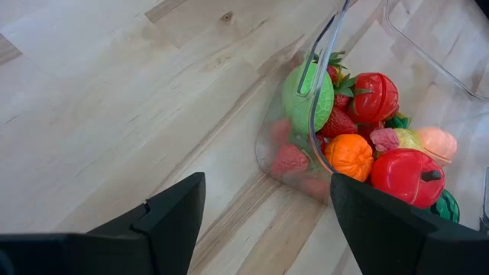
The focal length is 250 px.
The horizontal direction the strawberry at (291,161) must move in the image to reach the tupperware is right.
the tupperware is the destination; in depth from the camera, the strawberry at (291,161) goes farther
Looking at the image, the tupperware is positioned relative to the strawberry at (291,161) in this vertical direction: up.
